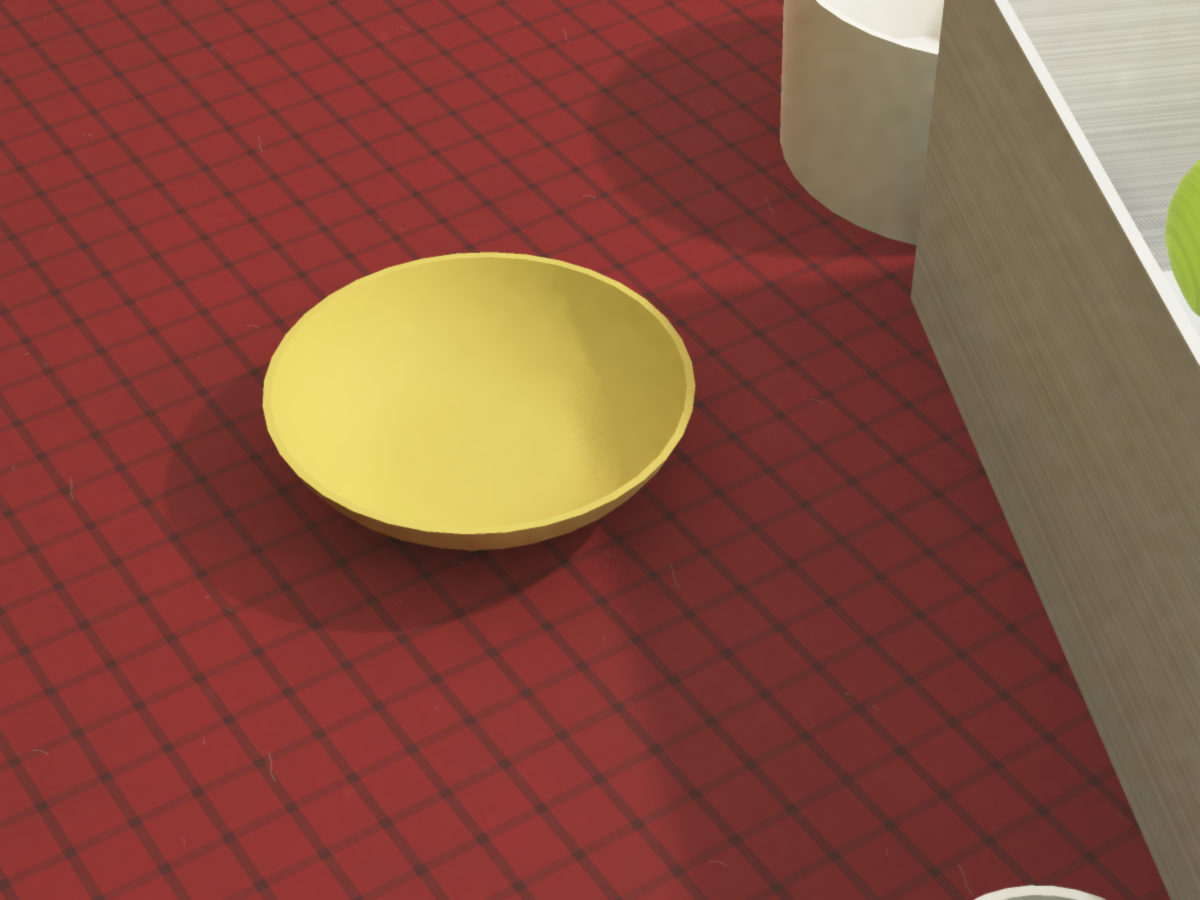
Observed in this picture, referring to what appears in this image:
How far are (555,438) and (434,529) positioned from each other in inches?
3.94

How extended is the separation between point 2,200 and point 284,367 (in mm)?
210

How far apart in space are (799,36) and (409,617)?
31.0cm

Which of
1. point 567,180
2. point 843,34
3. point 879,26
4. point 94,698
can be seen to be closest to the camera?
point 94,698

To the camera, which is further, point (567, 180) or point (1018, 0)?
point (567, 180)

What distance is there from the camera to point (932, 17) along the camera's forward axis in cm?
108.0

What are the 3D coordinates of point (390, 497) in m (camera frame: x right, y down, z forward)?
(-0.077, 0.017, 0.854)

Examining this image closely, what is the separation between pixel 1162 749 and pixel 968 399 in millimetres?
202

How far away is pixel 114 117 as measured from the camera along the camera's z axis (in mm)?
1044

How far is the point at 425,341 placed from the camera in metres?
0.904

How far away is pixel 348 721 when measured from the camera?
0.780 m

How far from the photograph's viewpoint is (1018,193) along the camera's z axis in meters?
0.794

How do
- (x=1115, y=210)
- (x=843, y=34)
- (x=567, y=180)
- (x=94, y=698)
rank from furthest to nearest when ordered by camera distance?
1. (x=567, y=180)
2. (x=843, y=34)
3. (x=94, y=698)
4. (x=1115, y=210)

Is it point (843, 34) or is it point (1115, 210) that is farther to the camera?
point (843, 34)

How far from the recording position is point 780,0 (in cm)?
111.7

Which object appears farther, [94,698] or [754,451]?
[754,451]

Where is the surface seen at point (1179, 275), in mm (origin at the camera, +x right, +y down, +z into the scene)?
(209, -63, 840)

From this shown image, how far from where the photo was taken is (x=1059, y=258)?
0.760 metres

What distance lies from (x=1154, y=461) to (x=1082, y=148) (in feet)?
0.344

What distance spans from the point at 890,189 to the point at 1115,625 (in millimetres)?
273

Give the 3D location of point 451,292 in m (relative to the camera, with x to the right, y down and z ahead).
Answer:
(-0.058, -0.061, 0.907)

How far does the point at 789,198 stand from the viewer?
0.998 metres

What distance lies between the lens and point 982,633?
0.809 m
